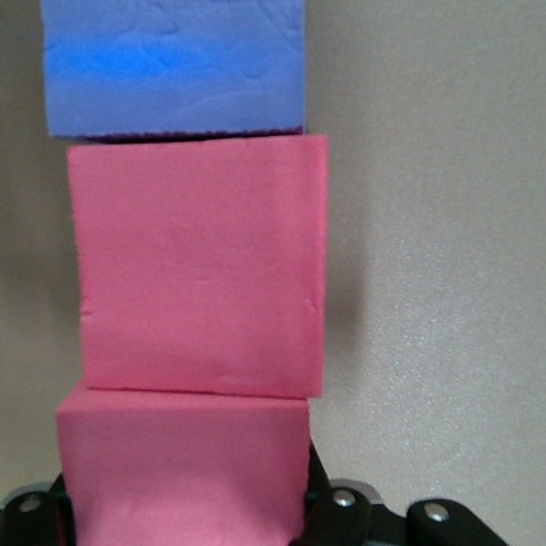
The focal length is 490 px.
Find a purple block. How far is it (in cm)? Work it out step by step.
Position in the image: (174, 45)
Edges: (45, 51), (304, 51)
Size in pixels = 304 − 45 = 259 px
Actual size ≈ 5.2 cm
Depth = focal length × actual size ÷ size in pixels = 490 × 5.2 ÷ 259 = 9.8 cm
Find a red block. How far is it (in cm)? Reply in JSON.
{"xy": [186, 485], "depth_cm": 11.4}
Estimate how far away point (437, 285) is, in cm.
16.1
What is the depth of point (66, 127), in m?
0.100
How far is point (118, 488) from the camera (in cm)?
11.4
